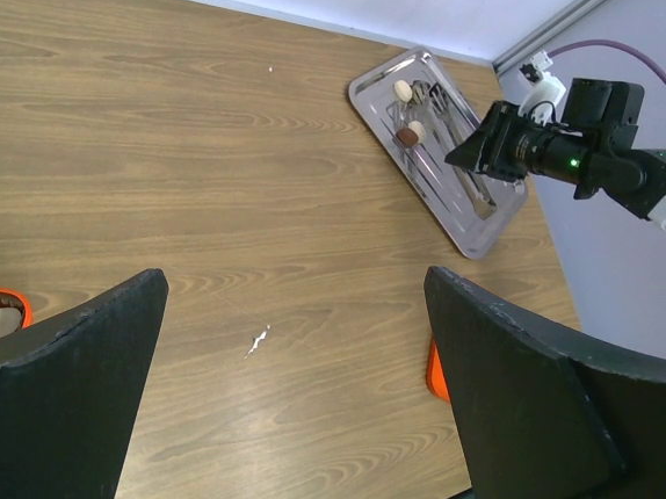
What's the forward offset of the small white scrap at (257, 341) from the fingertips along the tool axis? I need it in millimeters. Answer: 144 millimeters
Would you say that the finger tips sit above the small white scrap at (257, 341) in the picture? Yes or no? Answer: Yes
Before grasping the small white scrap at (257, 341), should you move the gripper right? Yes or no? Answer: No
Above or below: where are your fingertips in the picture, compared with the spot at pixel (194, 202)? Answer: Below
